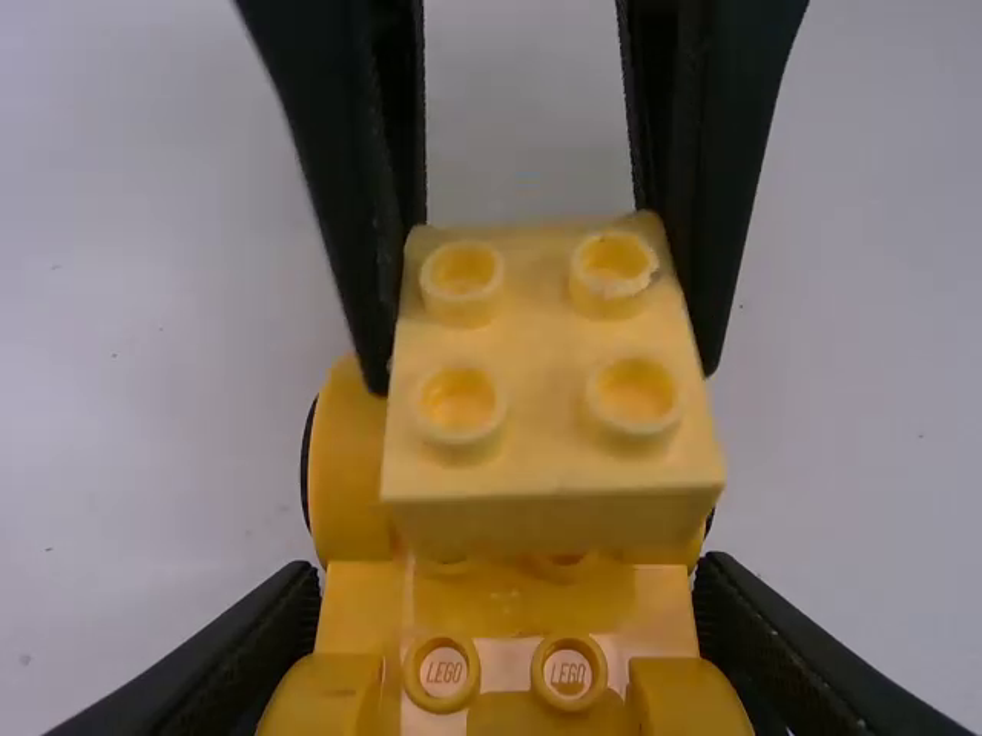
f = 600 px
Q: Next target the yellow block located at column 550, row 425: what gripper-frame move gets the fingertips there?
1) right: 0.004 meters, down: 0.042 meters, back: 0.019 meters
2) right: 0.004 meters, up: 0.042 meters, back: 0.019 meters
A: 2
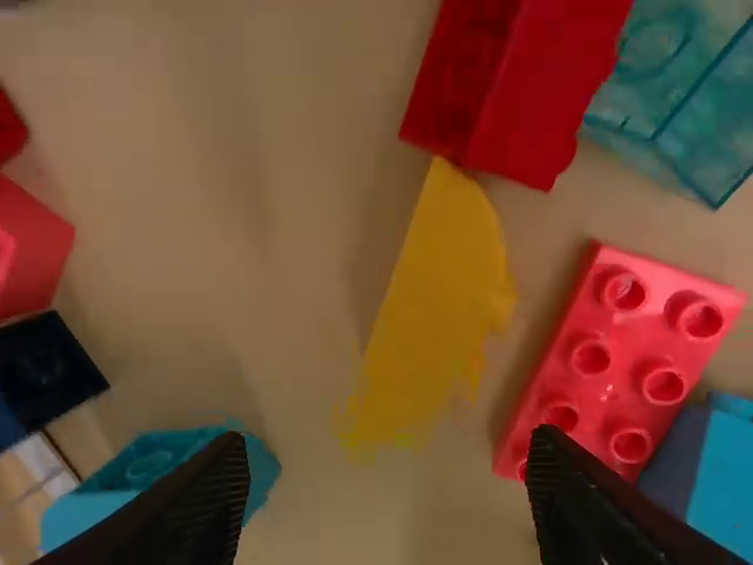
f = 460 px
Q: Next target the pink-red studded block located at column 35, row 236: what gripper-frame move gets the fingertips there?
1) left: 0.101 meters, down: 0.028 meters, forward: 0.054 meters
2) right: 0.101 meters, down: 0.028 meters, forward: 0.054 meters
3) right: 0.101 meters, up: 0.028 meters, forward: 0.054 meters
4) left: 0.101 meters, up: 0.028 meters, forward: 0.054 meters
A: 4
